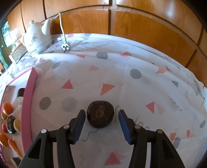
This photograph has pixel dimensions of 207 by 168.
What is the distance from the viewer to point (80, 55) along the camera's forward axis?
194 mm

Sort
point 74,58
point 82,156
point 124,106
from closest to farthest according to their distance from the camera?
point 82,156, point 124,106, point 74,58

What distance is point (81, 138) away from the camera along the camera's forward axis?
0.347 feet

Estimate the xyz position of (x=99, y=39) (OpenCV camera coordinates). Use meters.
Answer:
(-0.009, -0.194, 0.259)

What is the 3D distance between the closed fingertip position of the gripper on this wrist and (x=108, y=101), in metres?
0.025

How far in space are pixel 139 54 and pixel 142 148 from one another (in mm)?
251

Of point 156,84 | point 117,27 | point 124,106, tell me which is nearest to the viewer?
point 124,106

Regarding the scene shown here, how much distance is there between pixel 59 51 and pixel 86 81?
0.643 feet

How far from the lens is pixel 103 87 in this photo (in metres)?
0.158

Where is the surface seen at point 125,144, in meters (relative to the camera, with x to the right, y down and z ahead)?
(0.037, 0.087, 0.101)

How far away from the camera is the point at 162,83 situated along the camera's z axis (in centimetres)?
16.3

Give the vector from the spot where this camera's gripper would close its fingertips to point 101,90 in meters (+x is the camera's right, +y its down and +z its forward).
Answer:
(-0.002, -0.036, 0.025)

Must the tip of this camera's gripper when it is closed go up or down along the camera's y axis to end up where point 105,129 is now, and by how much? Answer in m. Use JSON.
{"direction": "down", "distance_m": 0.026}

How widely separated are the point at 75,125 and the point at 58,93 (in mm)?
98

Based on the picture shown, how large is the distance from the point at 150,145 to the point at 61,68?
0.262 metres

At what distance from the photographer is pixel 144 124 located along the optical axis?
119mm

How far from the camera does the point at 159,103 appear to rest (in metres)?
0.139

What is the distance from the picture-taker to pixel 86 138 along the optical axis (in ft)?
0.348

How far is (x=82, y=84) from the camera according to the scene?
160 millimetres

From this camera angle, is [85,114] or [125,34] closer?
[85,114]

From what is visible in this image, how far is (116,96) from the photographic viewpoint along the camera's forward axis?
148 millimetres

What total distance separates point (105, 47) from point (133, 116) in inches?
8.62

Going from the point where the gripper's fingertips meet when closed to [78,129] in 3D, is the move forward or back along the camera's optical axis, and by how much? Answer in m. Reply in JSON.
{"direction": "back", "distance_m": 0.050}

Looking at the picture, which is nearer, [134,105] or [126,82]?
[134,105]

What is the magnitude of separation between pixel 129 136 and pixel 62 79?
0.167 metres

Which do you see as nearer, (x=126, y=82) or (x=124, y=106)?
(x=124, y=106)

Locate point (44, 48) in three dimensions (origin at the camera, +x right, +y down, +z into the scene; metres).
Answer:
(-0.271, -0.198, 0.259)
